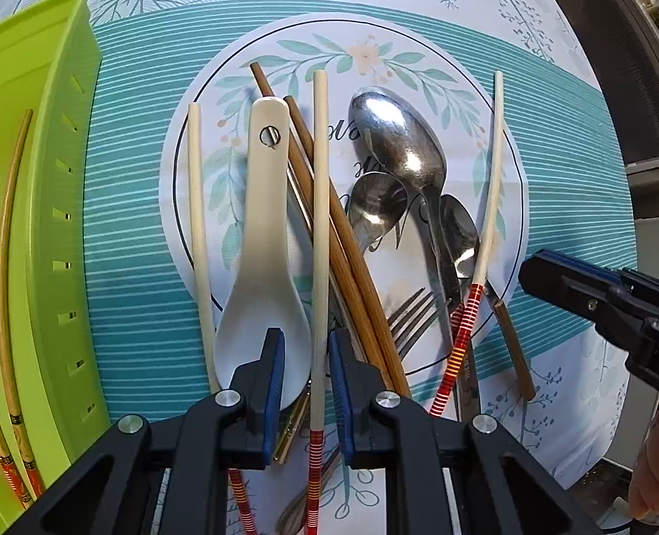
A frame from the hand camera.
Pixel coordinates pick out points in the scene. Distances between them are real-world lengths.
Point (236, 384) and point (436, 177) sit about 119 millimeters from each other.
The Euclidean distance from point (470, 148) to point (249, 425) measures 171 millimeters.
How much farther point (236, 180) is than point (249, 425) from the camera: 58 millimeters.
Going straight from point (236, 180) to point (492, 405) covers 191 millimeters.
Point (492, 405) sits 165 millimeters from the camera.
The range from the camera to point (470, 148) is 159 millimeters.
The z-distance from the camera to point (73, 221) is 100 millimeters.
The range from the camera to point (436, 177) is 137 millimeters.
